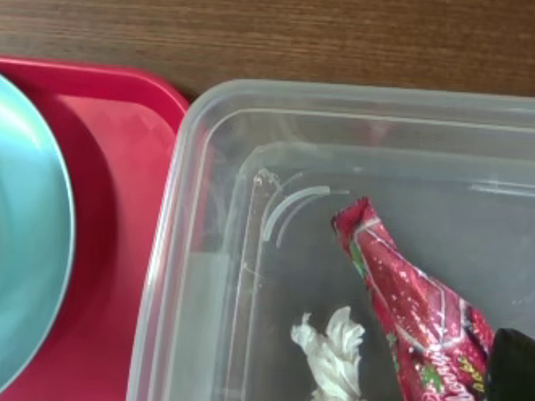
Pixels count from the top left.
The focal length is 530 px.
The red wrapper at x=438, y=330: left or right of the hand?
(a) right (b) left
a
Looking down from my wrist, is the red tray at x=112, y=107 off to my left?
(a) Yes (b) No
a
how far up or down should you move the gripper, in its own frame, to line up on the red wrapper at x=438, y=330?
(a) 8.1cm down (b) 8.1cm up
a
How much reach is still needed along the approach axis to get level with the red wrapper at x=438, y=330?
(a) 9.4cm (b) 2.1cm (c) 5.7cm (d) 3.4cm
a
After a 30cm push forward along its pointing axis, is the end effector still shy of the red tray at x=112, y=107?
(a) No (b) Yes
a
